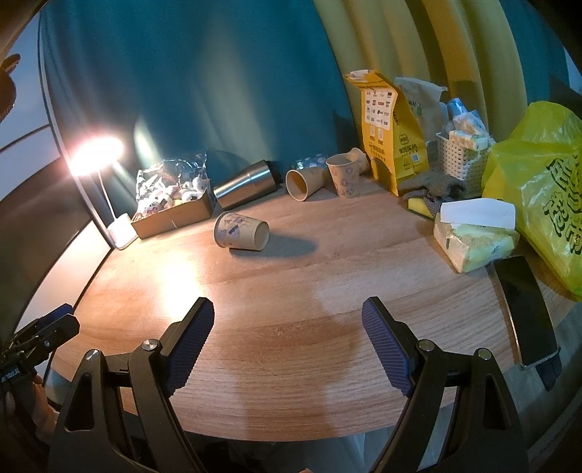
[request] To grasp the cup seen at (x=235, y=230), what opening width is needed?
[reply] Approximately 5.8 cm.
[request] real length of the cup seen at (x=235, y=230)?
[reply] Approximately 10.2 cm.
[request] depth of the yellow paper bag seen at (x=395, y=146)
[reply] Approximately 36.8 cm.
